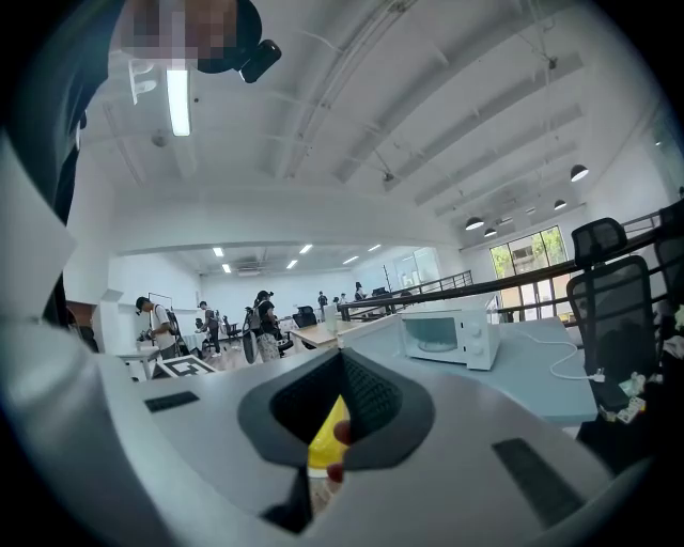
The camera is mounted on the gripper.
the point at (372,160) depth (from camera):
116.5 in
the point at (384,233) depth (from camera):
152.5 in
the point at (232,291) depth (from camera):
209.6 in
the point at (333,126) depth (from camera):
81.7 in
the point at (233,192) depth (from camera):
88.8 in
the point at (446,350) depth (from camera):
24.7 in
